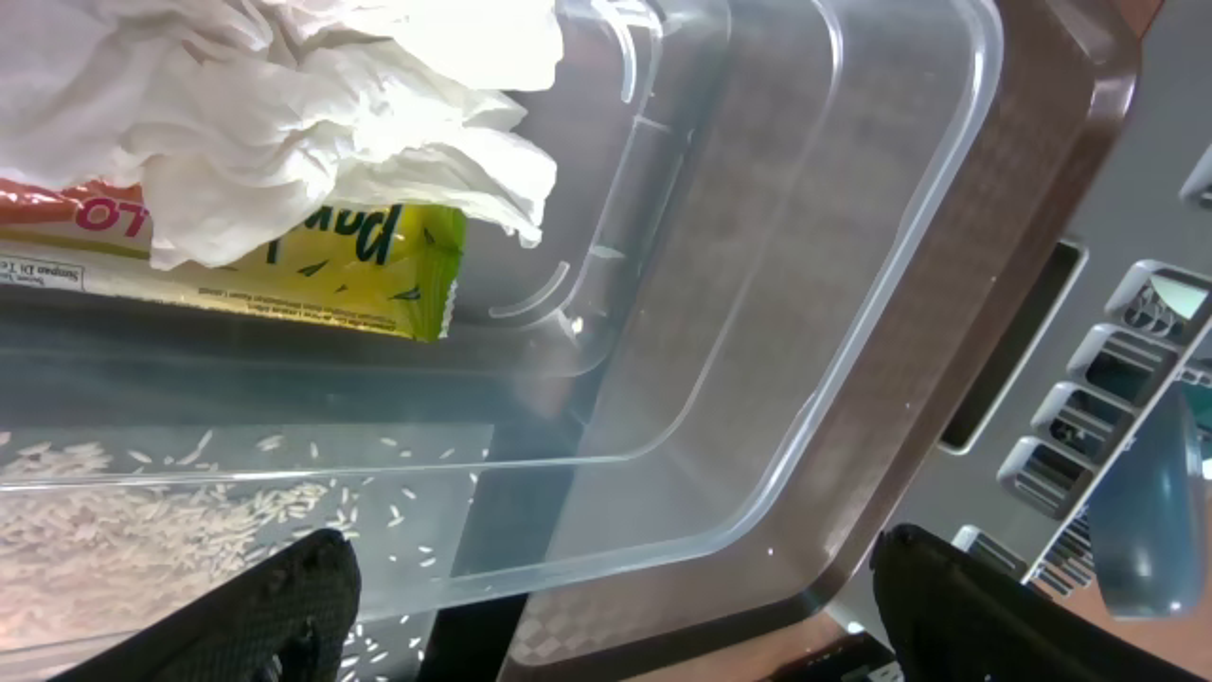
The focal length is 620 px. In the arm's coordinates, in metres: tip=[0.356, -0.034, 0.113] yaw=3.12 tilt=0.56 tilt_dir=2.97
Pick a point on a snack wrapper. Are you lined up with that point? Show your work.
Snack wrapper: pixel (360, 271)
Spot straight below the gripper: (430, 319)
Gap right in the image ≈ -0.013 m
Gap up in the image ≈ 0.014 m
Image right, in the arm's axes = (cos(yaw), sin(yaw)) = (cos(3.12), sin(3.12)) = (-1.000, 0.022)
Image up, in the arm's axes = (-sin(yaw), cos(yaw)) = (-0.022, -1.000)
Move = gap right * image right + gap up * image up = -0.013 * (-1.000, 0.022) + 0.014 * (-0.022, -1.000) = (0.013, -0.014) m
New position = tip + move = (0.356, -0.034) + (0.013, -0.014) = (0.369, -0.048) m
Distance to move = sqrt(0.013^2 + (-0.014)^2) = 0.019 m
Lined up (within 0.02 m)? 0.019 < 0.02, so yes
